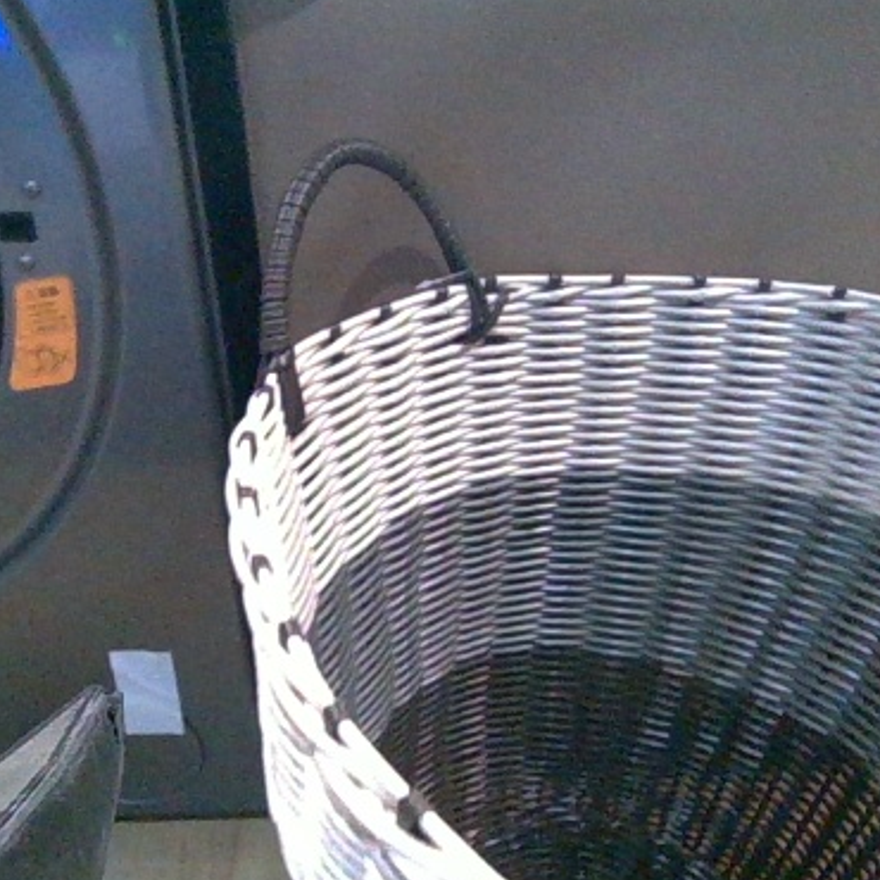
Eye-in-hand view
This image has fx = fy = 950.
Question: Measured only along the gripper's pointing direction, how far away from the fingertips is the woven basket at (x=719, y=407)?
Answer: 34.5 centimetres.

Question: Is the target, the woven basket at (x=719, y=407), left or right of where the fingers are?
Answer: Right for the woven basket at (x=719, y=407).

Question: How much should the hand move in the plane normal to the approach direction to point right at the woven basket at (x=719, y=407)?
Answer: Move 14.2 centimetres to the right and 12.7 centimetres down.

